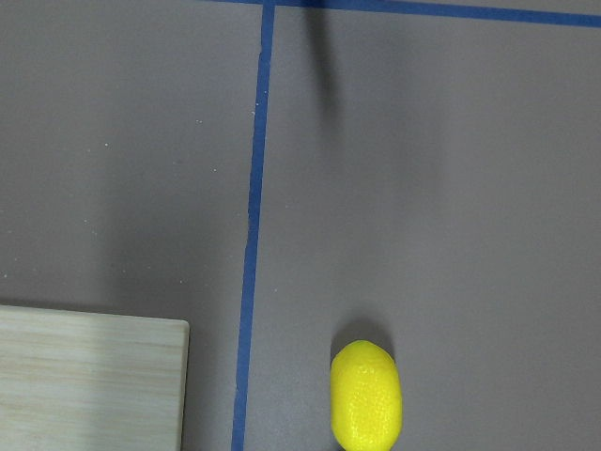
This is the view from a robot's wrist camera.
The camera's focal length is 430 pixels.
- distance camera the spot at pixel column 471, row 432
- Around 35.5 cm
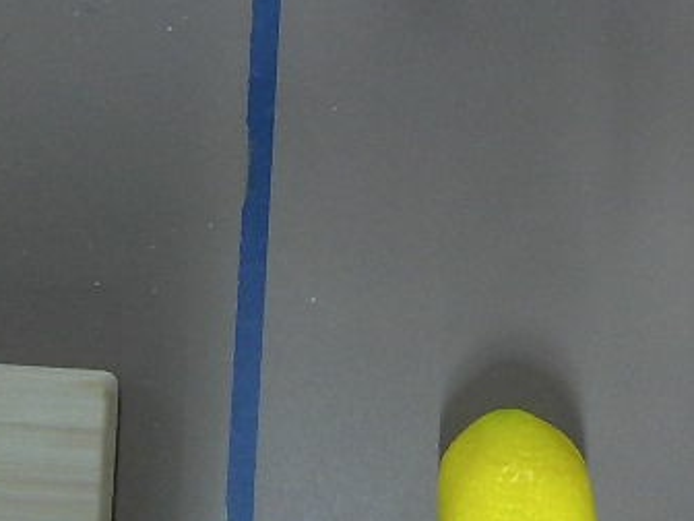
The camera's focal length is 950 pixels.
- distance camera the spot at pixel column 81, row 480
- Around 34.8 cm
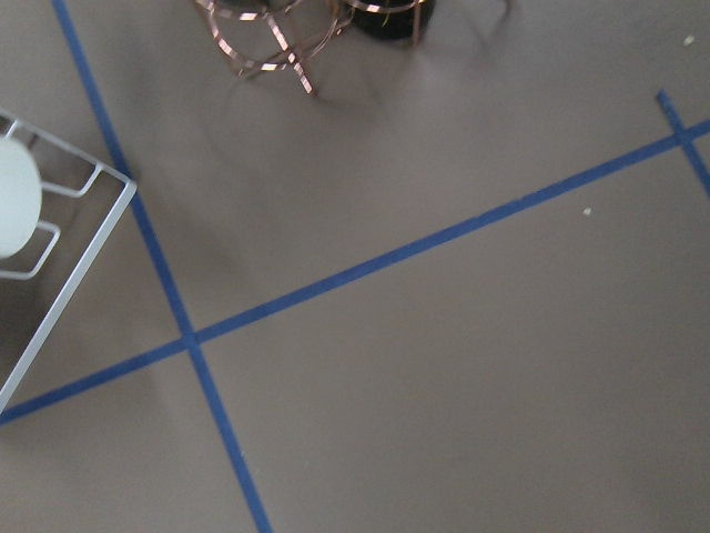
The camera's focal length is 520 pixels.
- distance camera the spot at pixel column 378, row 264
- Around 38.2 cm
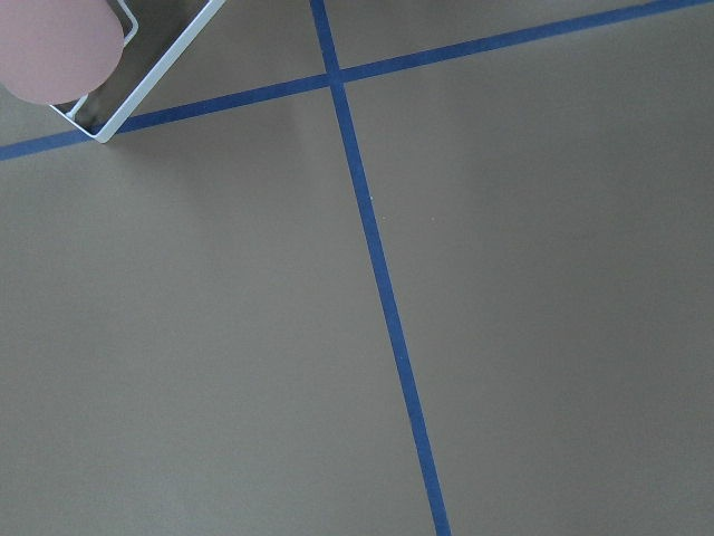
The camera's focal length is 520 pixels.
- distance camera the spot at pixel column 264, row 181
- Around 36.9 cm
